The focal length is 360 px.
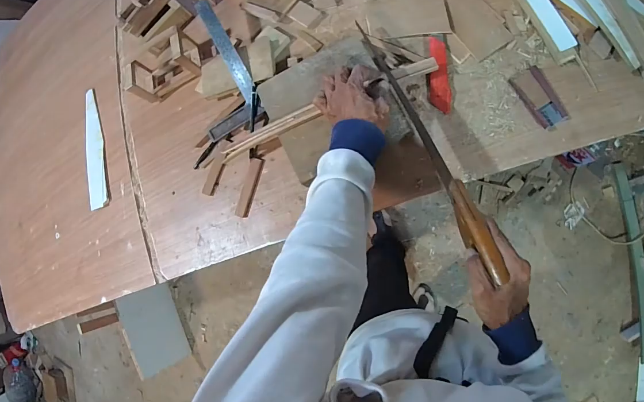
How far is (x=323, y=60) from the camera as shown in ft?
1.772

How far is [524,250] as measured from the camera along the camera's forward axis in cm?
117.1

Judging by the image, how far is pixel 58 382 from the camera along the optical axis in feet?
5.436

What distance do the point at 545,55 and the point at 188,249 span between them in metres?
0.727

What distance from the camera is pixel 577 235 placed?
1.131 meters

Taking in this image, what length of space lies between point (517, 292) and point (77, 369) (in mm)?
2443

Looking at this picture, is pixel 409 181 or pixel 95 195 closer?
pixel 409 181

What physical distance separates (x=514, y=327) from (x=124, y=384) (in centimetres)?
202.0

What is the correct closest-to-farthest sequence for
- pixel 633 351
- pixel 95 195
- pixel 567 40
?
pixel 567 40 < pixel 95 195 < pixel 633 351

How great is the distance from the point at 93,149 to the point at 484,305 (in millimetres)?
822

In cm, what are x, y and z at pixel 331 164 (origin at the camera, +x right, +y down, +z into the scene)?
(1.2, -4.3, 41.8)

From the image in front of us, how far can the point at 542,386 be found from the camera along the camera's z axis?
0.309m

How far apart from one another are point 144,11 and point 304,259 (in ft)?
2.101

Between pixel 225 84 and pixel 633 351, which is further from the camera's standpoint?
pixel 633 351

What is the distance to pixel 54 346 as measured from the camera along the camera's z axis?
1.777 metres

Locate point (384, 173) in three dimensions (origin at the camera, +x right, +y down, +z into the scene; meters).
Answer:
(0.097, -0.044, 0.542)

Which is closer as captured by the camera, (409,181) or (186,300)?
(409,181)

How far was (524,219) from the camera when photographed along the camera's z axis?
117.5 cm

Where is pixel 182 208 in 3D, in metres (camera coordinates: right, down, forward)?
(-0.261, 0.010, 0.627)

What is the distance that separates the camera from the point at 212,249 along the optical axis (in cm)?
60.3

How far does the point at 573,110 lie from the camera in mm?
471

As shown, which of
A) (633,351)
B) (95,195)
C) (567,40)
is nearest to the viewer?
(567,40)

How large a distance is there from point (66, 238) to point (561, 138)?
1.070 meters
